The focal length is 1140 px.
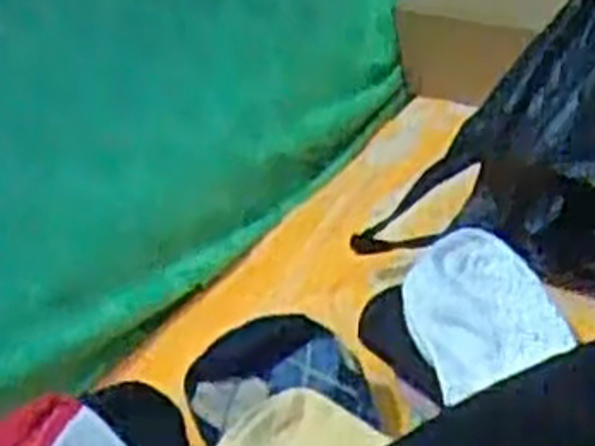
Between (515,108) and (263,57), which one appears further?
(263,57)

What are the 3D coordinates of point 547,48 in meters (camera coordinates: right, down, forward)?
(0.170, -0.119, 0.761)

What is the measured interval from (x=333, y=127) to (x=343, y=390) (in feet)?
1.05

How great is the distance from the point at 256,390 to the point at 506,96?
0.27m

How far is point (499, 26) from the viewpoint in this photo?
1060 millimetres

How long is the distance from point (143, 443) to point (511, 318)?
20.7 centimetres

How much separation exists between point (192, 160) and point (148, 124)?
1.71 inches

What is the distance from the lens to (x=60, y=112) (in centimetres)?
76.5

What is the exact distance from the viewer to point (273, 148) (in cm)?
86.5

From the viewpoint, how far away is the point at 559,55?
759 millimetres

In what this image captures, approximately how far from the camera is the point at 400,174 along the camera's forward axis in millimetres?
885

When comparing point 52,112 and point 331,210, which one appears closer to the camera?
point 52,112

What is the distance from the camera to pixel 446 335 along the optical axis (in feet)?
2.08

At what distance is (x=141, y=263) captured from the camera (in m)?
0.77

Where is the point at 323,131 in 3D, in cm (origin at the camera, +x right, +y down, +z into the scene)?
(2.1, -7.3, 91.3)

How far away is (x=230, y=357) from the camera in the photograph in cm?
64.5

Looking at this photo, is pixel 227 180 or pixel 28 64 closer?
pixel 28 64

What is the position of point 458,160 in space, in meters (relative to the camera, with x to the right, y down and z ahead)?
(0.108, -0.042, 0.760)

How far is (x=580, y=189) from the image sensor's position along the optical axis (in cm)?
72.2

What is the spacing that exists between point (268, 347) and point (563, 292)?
0.21 m

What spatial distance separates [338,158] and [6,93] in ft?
0.86
